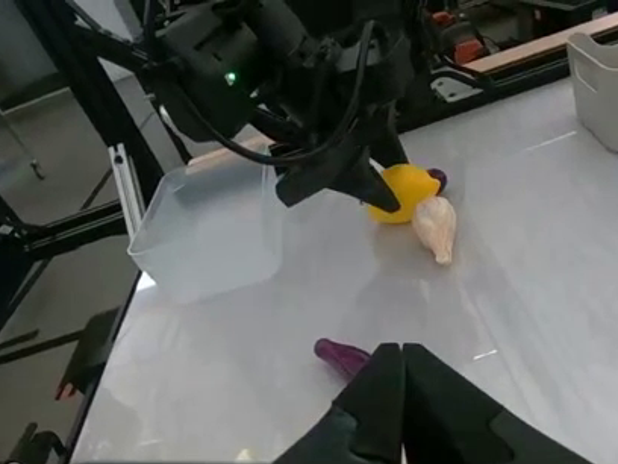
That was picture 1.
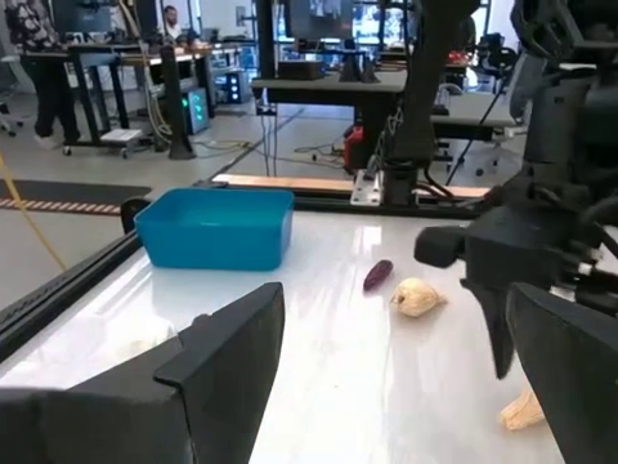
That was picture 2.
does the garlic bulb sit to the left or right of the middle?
Right
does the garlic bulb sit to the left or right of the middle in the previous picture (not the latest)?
Right
